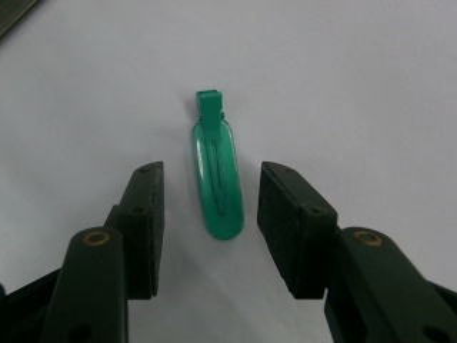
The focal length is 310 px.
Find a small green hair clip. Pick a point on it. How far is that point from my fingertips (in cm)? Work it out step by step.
Where the fingertips would meet: pixel (212, 195), depth ≈ 11.2 cm
Small green hair clip: pixel (214, 172), depth ≈ 11.1 cm
Forward = object depth - fingertip depth = 11.1 - 11.2 = -0.1 cm
Right of the fingertips ≈ 0.1 cm
Down from the fingertips ≈ -0.8 cm
Straight-line distance = √(forward² + right² + down²) = √((-0.1)² + 0.1² + (-0.8)²) = 0.8 cm
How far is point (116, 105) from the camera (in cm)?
11.4
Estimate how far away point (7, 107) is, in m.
0.114
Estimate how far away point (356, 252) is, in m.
0.065
